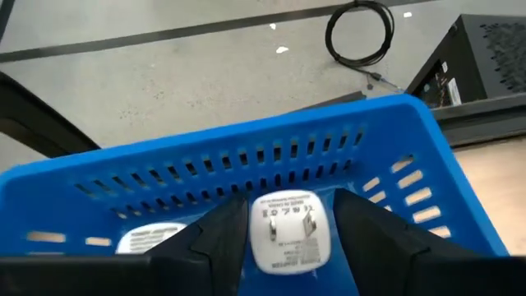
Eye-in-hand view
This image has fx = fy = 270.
Q: Checking alignment with the blue tray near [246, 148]: does the arm go left or right?
A: Left.
Q: Work out how far left or right the white plug adapter is from the claw.
A: Left 0.3 cm.
Q: Estimate depth: the blue tray.
A: 10.1 cm.
Q: For pointing straight at the blue tray, is the needed shift up or down in the camera frame?
A: Up.
